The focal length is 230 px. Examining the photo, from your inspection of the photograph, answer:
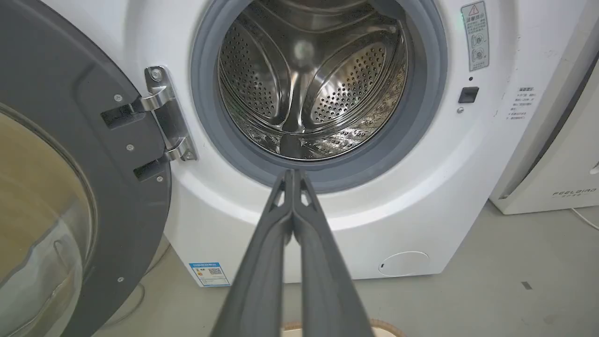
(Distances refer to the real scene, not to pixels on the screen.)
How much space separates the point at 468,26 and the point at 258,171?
13.50 inches

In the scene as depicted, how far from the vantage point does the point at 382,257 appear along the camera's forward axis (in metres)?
0.51

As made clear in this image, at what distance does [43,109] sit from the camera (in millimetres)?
199

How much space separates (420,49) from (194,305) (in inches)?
27.90

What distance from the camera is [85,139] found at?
0.23 meters

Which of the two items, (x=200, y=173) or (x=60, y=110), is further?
(x=200, y=173)

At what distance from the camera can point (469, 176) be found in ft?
1.21

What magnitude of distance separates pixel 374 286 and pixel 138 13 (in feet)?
2.25

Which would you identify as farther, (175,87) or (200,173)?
(200,173)

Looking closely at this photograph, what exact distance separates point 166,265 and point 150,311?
0.12 meters

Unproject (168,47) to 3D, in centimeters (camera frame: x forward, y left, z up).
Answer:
(27.3, 15.5, 13.9)

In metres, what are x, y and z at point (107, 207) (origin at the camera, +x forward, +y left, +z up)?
(0.269, 0.225, -0.054)

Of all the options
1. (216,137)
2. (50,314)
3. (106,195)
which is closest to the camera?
(50,314)

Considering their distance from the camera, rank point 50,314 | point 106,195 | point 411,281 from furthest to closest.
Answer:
point 411,281 → point 106,195 → point 50,314

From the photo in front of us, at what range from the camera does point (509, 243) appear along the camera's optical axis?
641 millimetres

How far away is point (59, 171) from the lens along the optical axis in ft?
0.71

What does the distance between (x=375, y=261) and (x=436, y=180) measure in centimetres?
24.3

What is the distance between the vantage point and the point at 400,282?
576 mm

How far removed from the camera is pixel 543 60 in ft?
0.87

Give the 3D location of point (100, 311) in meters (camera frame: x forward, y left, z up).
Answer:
(0.307, 0.273, -0.208)

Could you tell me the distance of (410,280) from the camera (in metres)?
0.58

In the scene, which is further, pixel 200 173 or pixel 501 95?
pixel 200 173

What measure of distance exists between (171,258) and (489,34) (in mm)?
860
